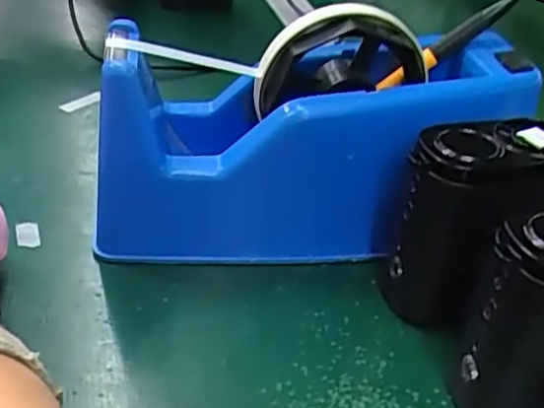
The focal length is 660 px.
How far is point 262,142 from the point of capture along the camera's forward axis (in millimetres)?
286

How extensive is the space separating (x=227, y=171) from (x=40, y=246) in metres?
0.096

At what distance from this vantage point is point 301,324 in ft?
0.920

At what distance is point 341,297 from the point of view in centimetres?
30.0

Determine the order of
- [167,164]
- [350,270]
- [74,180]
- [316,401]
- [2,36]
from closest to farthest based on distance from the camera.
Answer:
[316,401]
[167,164]
[350,270]
[74,180]
[2,36]

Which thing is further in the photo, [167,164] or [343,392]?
[167,164]

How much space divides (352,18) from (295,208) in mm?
102

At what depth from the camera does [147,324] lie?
0.898 ft

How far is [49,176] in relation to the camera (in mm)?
378

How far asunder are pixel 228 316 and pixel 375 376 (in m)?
0.066

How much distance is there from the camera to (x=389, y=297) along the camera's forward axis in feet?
0.965

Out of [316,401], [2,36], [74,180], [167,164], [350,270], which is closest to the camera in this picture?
[316,401]

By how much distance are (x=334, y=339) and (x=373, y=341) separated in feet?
0.053

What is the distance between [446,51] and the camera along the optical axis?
0.324 meters

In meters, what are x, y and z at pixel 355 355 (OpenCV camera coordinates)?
(0.034, 0.062, 0.272)

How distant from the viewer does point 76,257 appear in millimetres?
303

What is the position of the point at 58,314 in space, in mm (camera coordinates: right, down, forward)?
(-89, 46, 275)

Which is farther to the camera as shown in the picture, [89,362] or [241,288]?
[241,288]

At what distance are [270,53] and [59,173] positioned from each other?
0.503 ft

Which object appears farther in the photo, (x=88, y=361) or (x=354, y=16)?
(x=354, y=16)

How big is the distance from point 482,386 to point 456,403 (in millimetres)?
18

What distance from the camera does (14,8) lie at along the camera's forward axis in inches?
20.36

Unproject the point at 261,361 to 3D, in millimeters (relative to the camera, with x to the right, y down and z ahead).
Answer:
(-4, 62, 263)
